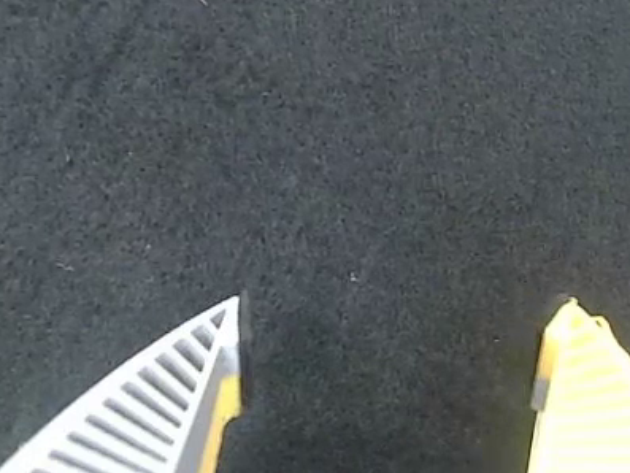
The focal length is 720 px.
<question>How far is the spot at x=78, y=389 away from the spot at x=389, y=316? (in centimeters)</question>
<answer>Straight line: 7.6 centimeters.</answer>
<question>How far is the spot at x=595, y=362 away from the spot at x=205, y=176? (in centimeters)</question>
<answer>Straight line: 10.1 centimeters.</answer>
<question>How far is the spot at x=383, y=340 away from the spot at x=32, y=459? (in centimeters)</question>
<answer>Straight line: 10.3 centimeters.</answer>
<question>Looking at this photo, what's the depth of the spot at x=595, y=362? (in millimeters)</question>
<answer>Close to 118 millimeters.</answer>
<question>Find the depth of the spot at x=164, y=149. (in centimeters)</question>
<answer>It's roughly 17.7 centimeters from the lens.</answer>
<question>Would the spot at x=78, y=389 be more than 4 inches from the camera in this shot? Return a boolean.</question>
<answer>true</answer>
